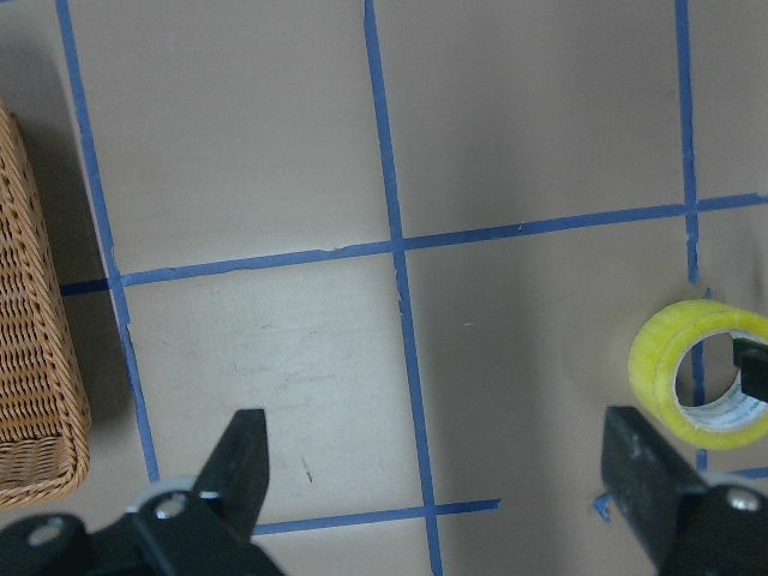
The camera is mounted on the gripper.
how much to move the arm left or right and up or down so it lines up with the tape
Adjust 24.8 cm to the right and 12.6 cm down.
Give the straight-line distance between the basket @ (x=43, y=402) and the tool tip.
43.9 cm in a straight line.
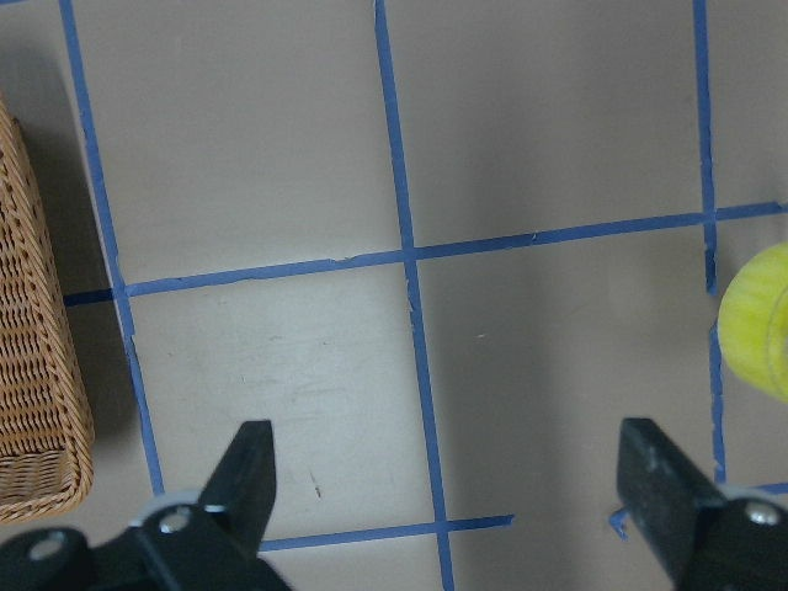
Give the straight-line distance between the basket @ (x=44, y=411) and the tool tip.
44.0 cm in a straight line.
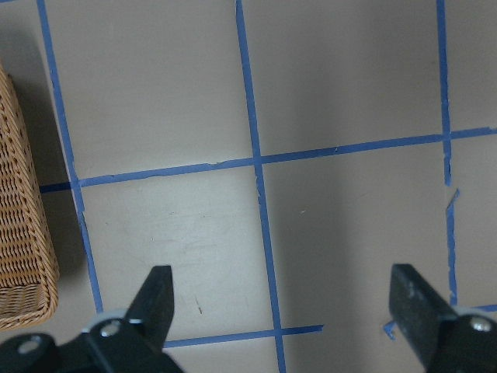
Give the straight-line distance between the basket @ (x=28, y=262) and the tool tip.
43.5 cm in a straight line.
